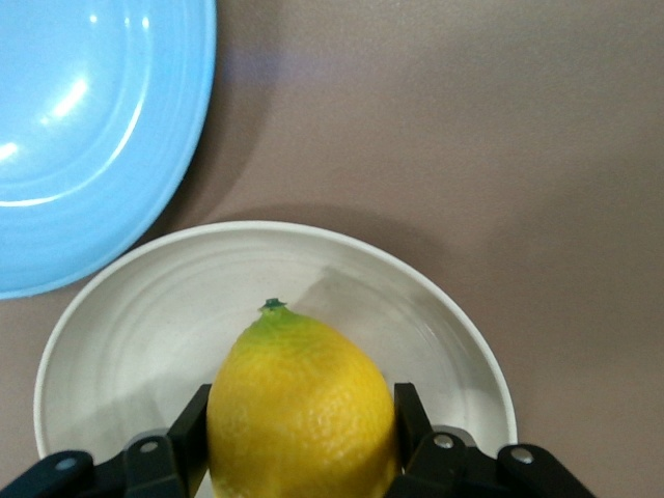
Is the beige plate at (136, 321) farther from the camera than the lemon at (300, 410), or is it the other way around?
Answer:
The beige plate
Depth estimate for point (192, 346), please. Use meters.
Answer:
Roughly 0.177 meters
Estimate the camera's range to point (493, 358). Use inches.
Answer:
Roughly 6.2 inches
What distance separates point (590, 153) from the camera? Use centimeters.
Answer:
Roughly 14.4 centimeters
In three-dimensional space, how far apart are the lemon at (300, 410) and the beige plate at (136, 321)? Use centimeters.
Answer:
Roughly 9.5 centimeters
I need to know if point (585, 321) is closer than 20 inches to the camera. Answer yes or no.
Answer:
Yes
